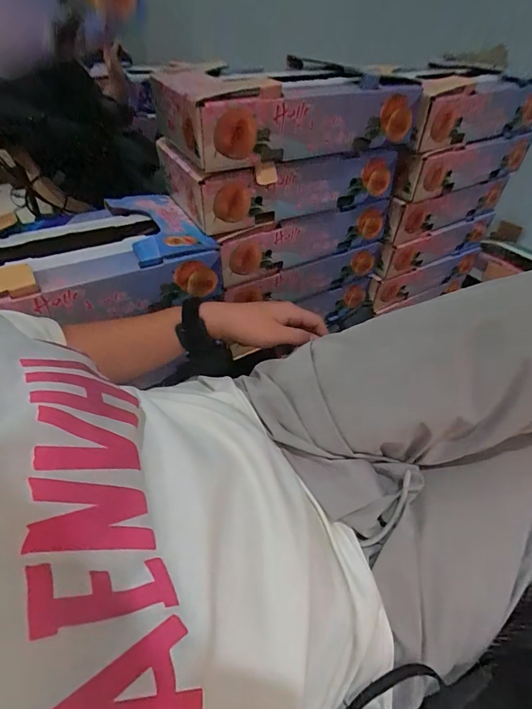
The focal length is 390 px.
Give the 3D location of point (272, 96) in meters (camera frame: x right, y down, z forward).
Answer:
(0.010, -0.389, 0.592)

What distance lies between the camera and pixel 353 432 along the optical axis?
1.229 feet

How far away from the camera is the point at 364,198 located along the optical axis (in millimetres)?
772

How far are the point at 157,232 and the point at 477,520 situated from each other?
0.617 meters

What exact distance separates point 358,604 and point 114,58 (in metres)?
1.752

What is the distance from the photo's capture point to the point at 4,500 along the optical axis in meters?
0.160

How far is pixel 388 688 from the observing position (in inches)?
12.20

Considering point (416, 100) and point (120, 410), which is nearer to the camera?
point (120, 410)

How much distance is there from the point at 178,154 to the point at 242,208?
154mm

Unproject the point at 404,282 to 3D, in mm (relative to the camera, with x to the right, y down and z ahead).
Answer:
(353, -185, 1004)

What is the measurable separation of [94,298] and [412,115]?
2.040 ft

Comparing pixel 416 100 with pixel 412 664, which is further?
pixel 416 100

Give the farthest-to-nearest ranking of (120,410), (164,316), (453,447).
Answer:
(164,316) → (453,447) → (120,410)

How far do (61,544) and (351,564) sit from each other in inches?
9.78

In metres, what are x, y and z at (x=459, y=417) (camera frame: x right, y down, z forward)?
(0.175, 0.057, 0.355)

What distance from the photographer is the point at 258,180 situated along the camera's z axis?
0.648 metres

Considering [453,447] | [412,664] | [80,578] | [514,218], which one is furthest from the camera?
[514,218]

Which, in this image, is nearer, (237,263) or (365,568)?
(365,568)

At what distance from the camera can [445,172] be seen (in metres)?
0.841

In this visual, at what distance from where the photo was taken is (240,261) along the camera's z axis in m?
0.728

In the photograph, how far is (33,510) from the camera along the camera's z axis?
167 millimetres

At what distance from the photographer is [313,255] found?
80.9cm

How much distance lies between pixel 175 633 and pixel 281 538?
10.5 cm
